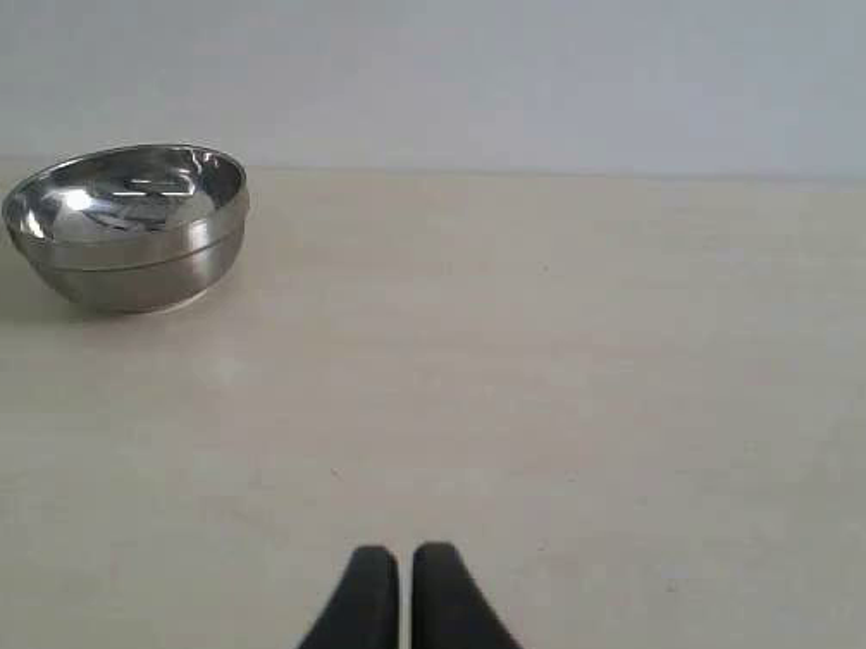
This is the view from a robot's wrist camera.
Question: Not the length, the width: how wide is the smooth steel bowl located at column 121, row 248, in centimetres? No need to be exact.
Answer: 13cm.

